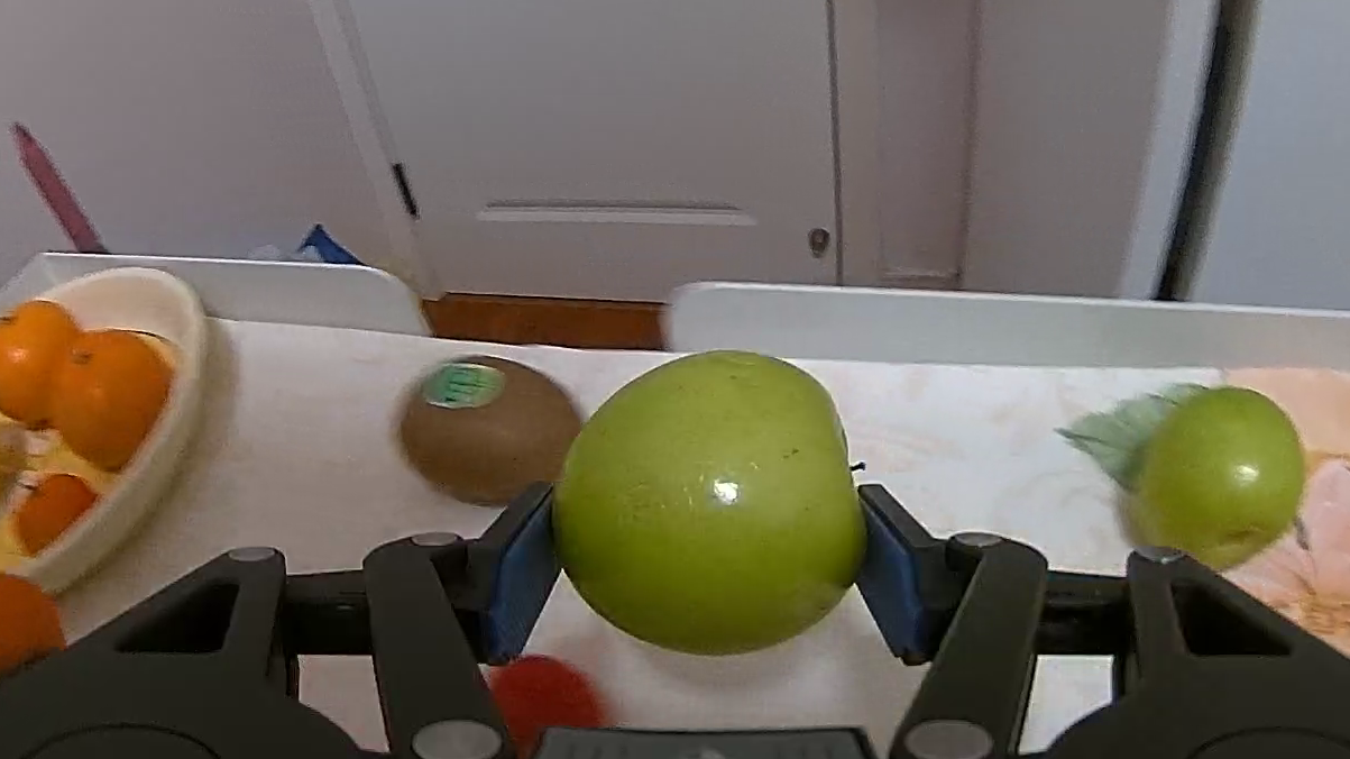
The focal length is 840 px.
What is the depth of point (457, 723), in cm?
6.0
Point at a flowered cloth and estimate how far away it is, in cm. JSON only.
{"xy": [1338, 510], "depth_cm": 20.5}
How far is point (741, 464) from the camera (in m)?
0.109
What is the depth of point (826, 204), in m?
1.252
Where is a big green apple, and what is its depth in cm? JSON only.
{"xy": [713, 497], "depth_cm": 10.7}
